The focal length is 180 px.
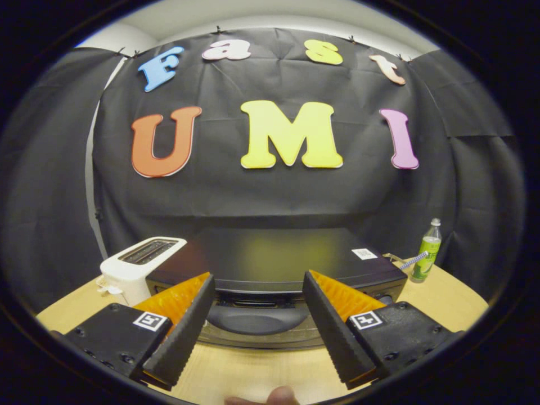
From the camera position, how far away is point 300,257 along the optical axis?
0.233 metres

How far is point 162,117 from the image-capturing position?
0.530m

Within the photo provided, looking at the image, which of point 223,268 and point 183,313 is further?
point 223,268

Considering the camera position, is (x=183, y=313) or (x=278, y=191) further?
(x=278, y=191)

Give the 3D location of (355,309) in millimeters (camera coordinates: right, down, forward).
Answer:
(52, 71, 79)

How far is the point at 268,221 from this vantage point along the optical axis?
558 millimetres

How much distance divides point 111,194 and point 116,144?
24.5 centimetres

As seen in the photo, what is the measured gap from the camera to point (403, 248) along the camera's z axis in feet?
1.913

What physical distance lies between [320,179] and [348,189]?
0.341 ft

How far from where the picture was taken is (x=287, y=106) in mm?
562

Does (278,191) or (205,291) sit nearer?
(205,291)

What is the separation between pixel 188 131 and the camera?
0.540m

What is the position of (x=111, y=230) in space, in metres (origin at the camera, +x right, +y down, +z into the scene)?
(-0.688, 0.137, 0.545)

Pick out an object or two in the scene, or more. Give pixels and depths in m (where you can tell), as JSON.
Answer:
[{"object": "white slot toaster", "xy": [138, 267], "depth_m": 0.216}, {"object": "black toaster oven", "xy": [266, 256], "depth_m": 0.243}, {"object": "green bottle", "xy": [430, 247]}, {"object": "light wooden desk", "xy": [449, 309]}]

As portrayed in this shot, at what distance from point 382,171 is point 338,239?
1.445 feet

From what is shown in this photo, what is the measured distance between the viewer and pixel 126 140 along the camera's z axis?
0.515 metres

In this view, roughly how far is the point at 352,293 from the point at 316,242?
7.67 inches

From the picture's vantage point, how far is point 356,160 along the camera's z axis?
1.845 ft
